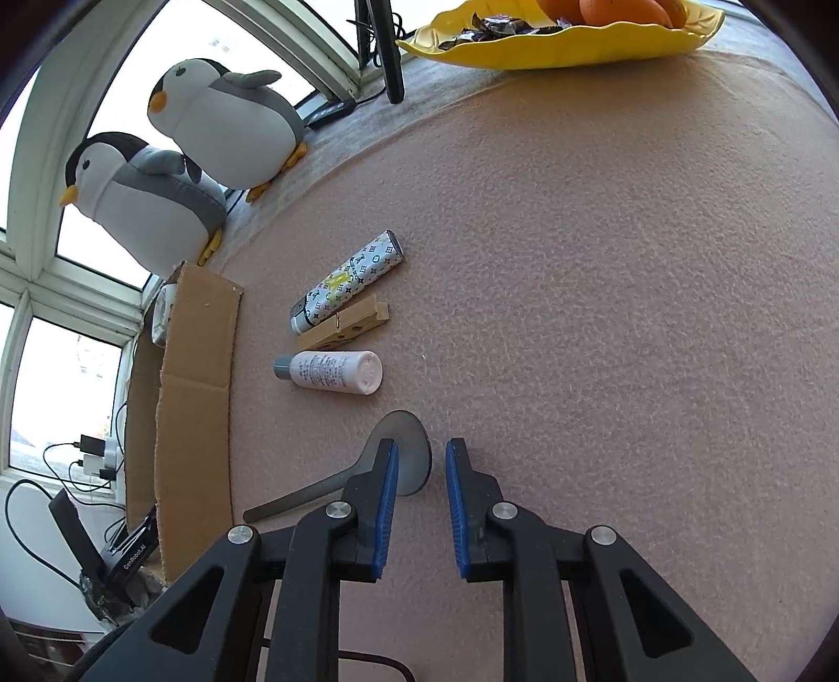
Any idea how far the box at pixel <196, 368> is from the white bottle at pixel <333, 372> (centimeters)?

13.6

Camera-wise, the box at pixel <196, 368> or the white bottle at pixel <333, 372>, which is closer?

white bottle

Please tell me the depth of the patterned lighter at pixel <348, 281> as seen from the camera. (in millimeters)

168

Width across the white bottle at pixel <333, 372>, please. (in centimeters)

1.9

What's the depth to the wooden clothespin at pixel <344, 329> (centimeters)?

15.9

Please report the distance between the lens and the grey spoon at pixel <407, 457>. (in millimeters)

125

